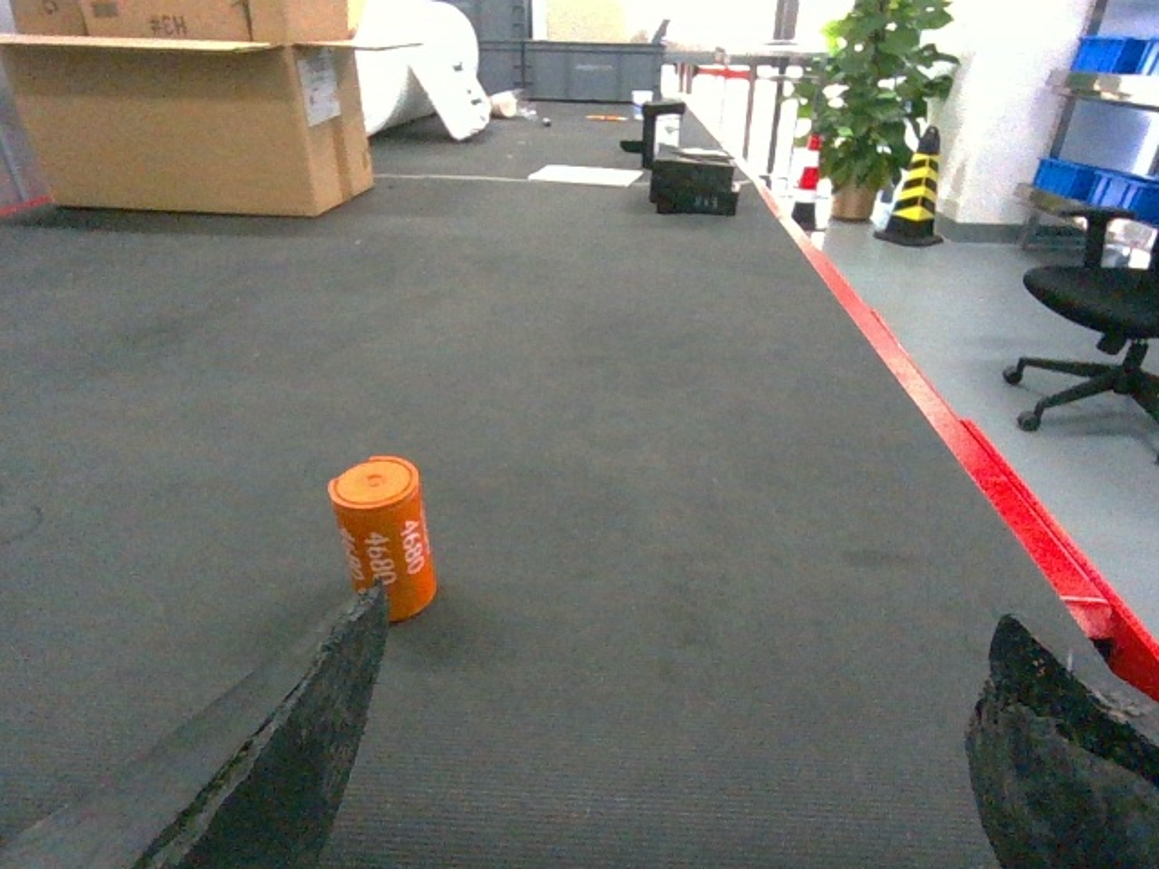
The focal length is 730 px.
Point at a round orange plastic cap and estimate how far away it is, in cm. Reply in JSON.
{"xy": [384, 480], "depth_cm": 37.4}
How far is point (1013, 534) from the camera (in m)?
0.48
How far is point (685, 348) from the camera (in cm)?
74.3
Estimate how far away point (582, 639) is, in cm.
39.1
